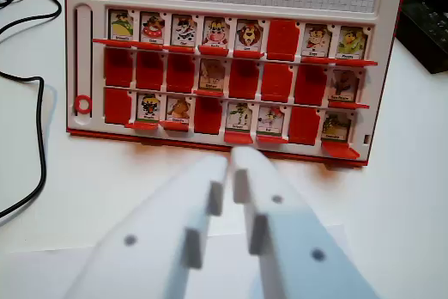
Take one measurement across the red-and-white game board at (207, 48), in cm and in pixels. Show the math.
Physical size ≈ 30.7 cm
Endpoints: (66, 48), (391, 48)
Size in pixels = 391 − 66 = 325 px
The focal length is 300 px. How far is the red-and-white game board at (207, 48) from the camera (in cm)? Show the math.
Depth = focal length × physical size ÷ size in pixels = 300 × 30.7 ÷ 325 = 28.3 cm
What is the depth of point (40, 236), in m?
0.262
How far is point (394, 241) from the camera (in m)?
0.257
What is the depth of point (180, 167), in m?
0.303
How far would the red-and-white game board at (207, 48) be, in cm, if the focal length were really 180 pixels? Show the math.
Depth = focal length × physical size ÷ size in pixels = 180 × 30.7 ÷ 325 = 17.0 cm
